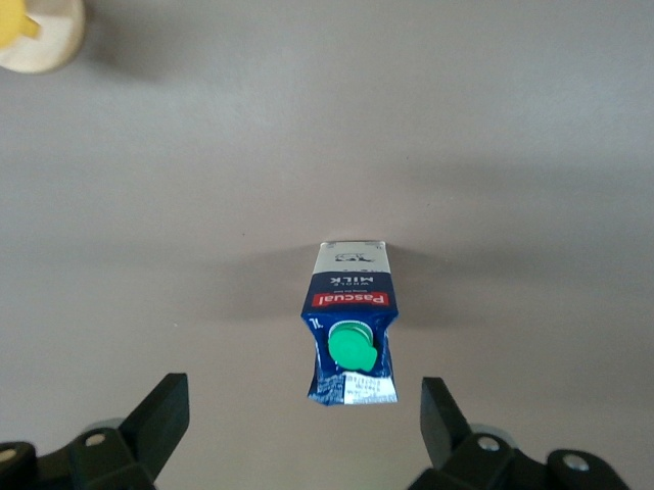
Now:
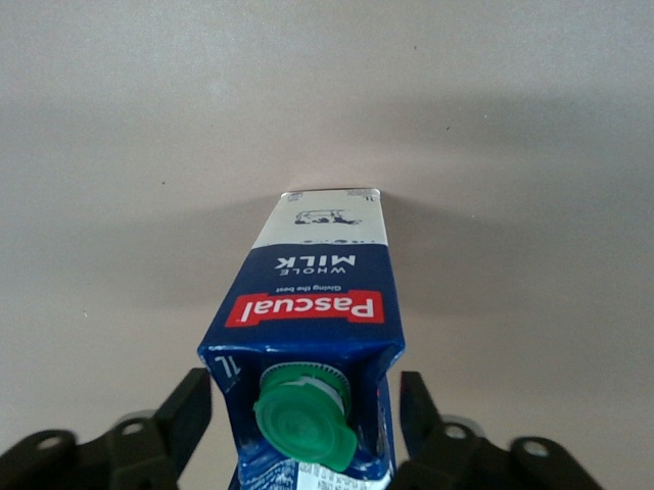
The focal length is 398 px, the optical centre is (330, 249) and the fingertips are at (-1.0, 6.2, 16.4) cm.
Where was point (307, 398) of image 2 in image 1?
[353, 335]
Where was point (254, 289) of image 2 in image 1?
[322, 291]
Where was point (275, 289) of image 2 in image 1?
[333, 291]
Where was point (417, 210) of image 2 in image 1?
[409, 256]
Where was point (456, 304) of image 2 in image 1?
[436, 321]
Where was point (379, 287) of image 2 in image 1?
[386, 291]
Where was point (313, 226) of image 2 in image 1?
[346, 262]
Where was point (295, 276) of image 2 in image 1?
[342, 286]
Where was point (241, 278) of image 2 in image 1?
[313, 286]
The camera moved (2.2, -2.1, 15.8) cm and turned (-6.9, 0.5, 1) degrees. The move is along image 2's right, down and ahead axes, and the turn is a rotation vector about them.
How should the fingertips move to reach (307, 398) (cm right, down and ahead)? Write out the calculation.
In image 1: (353, 335)
Lens distortion: small
Without the rotation = (353, 335) rotated by (6.9, -0.5, -1) degrees = (350, 285)
Shift in y = 285 − 398 = -113 px
Pixels from centre = 285 − 249 = 36 px
Depth = (focal length × move down − pixels from centre × move ahead) ÷ shift = (398 × (-2.1) − 36 × 15.8) ÷ (-113) = (-835.8 − 568.8) ÷ (-113) = -1404.6 ÷ (-113) = 12.4 cm
Right of the camera = (x − centre x) × depth ÷ focal length = (307 − 330) × 12.4 ÷ 398 = -0.7 cm
Down from the camera = (y − centre y) × depth ÷ focal length = (398 − 249) × 12.4 ÷ 398 = 4.6 cm
Offset = (right, down, depth) − fingertips = (-0.7, 4.6, 12.4) − (-1.0, 6.2, 16.4) = (0.3, -1.6, -4.0) cm
Between the fingers? no
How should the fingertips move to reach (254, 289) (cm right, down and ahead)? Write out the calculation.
In image 1: (322, 291)
Lens distortion: small
Without the rotation = (322, 291) rotated by (6.9, -0.5, -1) degrees = (319, 243)
Shift in x = 319 − 254 = 65 px
Pixels from centre = 319 − 330 = -11 px
Depth = (focal length × move right − pixels from centre × move ahead) ÷ shift = (398 × 2.2 − (-11) × 15.8) ÷ 65 = (875.6 − (-173.8)) ÷ 65 = 1049.4 ÷ 65 = 16.1 cm
Right of the camera = (x − centre x) × depth ÷ focal length = (254 − 330) × 16.1 ÷ 398 = -3.1 cm
Down from the camera = (y − centre y) × depth ÷ focal length = (289 − 249) × 16.1 ÷ 398 = 1.6 cm
Offset = (right, down, depth) − fingertips = (-3.1, 1.6, 16.1) − (-1.0, 6.2, 16.4) = (-2.1, -4.6, -0.3) cm
Between the fingers? no
